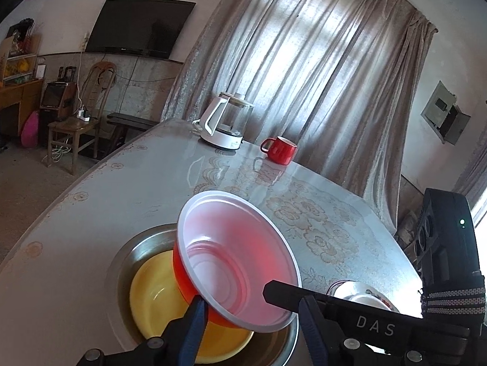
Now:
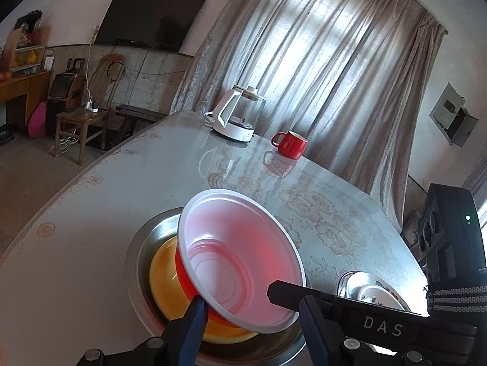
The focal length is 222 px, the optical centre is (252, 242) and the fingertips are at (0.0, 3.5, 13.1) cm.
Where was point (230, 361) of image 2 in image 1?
out of view
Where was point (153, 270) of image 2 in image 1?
[134, 290]
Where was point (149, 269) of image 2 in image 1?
[129, 289]
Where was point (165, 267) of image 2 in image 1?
[146, 285]
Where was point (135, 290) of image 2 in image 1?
[114, 311]
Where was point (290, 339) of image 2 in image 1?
[276, 351]
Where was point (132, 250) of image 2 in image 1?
[113, 270]
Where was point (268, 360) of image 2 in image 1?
out of view
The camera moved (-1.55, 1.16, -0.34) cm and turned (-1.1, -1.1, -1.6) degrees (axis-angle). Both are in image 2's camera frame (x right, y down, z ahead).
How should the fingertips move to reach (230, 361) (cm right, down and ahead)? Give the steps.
In image 1: out of view, so can't triangulate
Estimated depth: about 13.3 cm
Right of the camera: about -1.5 cm
Down from the camera: about 8.0 cm
Offset = (right, down, depth) - fingertips = (-1.5, 8.0, 13.3) - (0.0, 3.5, 13.1) = (-1.5, 4.5, 0.2) cm
If I closed now, would that point be between the fingertips? no
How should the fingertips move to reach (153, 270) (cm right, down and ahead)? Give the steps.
In image 1: (134, 290)
Lens distortion: too large to triangulate
Estimated depth: about 15.5 cm
Right of the camera: about -7.5 cm
Down from the camera: about 2.1 cm
Offset = (right, down, depth) - fingertips = (-7.5, 2.1, 15.5) - (0.0, 3.5, 13.1) = (-7.5, -1.4, 2.4) cm
If I closed now, would that point be between the fingertips? no
